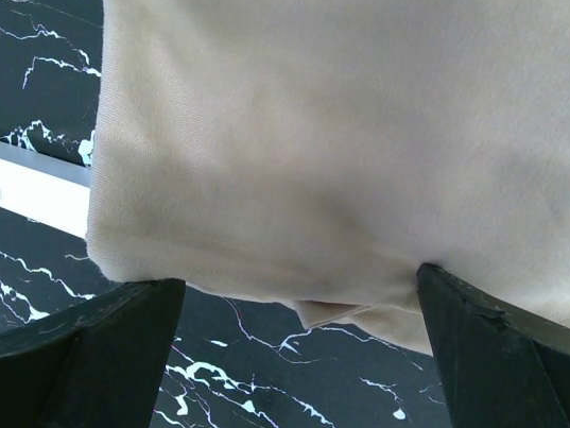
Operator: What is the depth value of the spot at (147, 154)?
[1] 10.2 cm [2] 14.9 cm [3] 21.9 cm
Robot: [2] 14.9 cm
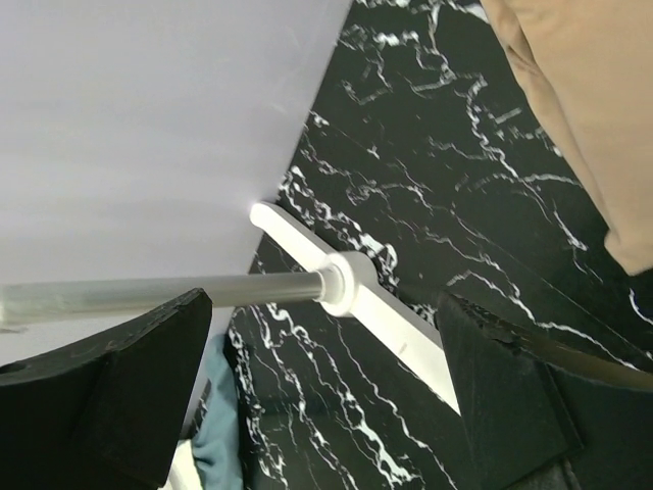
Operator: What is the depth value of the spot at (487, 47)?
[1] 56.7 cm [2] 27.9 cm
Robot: [2] 27.9 cm
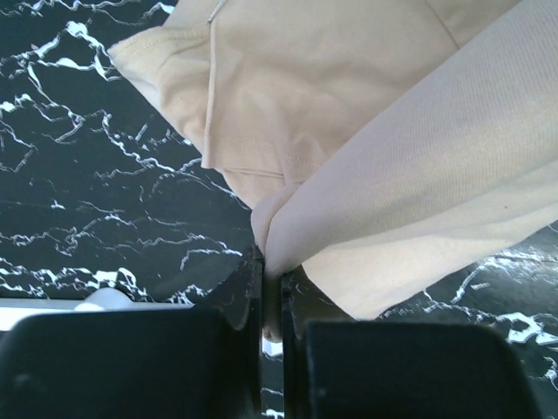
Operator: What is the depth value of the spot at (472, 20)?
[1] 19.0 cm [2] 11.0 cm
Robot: [1] 19.0 cm
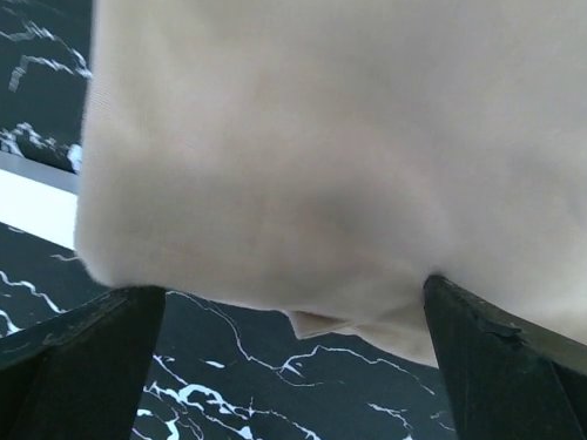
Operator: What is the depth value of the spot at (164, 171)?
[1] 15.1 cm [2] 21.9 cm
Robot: [1] 15.1 cm
